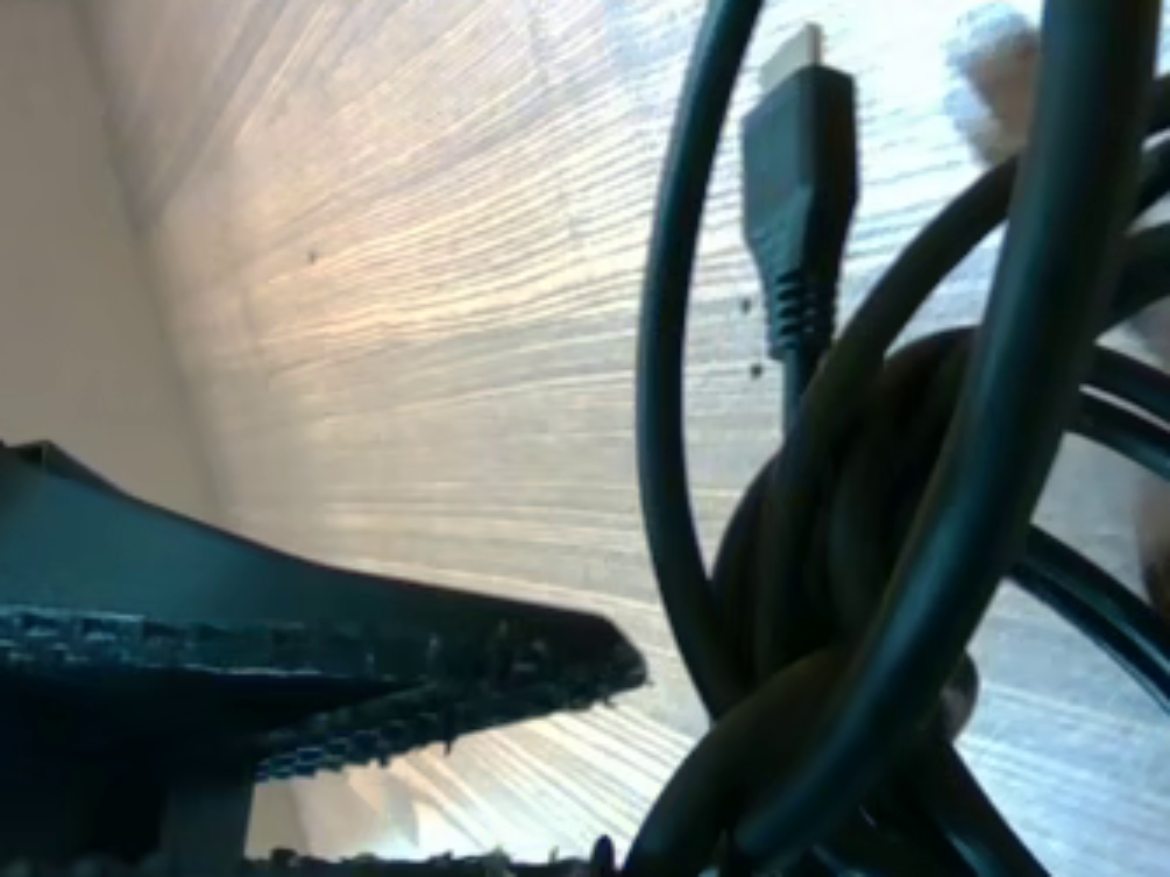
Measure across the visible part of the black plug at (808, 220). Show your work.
Real size ≈ 1.6 cm
Endpoints: (745, 224), (849, 219)
Apparent size = √((849 - 745)² + (224 - 219)²) = 104 px
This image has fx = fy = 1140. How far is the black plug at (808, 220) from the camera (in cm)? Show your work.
Distance = focal length · real size / apparent size = 1140 · 1.6 / 104 = 17.5 cm
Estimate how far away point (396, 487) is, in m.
0.478
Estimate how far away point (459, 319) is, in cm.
37.4
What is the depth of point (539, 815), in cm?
43.8
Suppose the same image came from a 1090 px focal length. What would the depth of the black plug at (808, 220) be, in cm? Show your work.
Distance = focal length · real size / apparent size = 1090 · 1.6 / 104 = 16.8 cm
